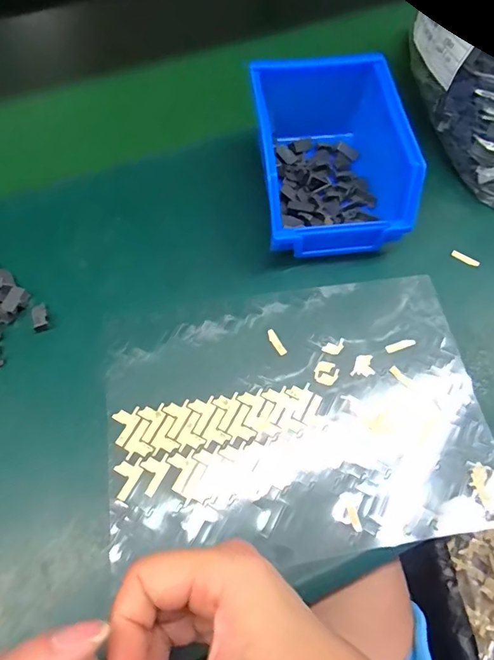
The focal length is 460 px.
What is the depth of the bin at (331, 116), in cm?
35.9
